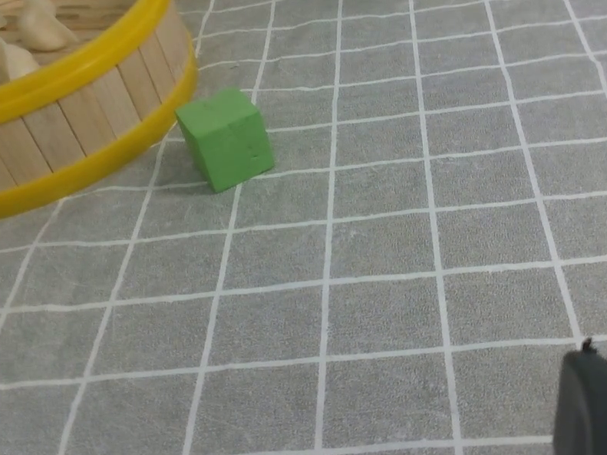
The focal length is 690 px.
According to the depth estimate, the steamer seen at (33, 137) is three hundred sixty-four millimetres from the camera.
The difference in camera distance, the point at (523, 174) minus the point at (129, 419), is fifty-seven millimetres.
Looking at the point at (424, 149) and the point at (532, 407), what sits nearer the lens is the point at (532, 407).
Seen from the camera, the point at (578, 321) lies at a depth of two hundred sixty-one millimetres.
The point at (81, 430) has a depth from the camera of two hundred seventy-one millimetres.
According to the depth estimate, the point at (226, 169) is three hundred fifty-five millimetres from the camera.
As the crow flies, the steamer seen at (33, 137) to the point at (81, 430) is one hundred sixty-two millimetres.
